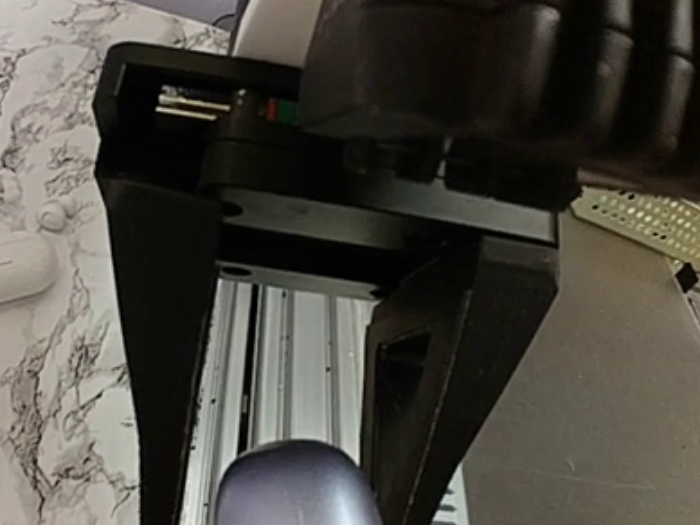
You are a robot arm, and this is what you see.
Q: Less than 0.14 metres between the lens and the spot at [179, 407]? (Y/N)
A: Y
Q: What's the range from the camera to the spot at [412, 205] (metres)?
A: Estimated at 0.109 metres.
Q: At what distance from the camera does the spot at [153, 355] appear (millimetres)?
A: I'd say 101 millimetres.
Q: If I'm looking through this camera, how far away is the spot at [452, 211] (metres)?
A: Somewhere near 0.111 metres.
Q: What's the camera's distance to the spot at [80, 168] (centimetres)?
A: About 38.5 centimetres.
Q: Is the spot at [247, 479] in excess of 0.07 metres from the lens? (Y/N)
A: Y
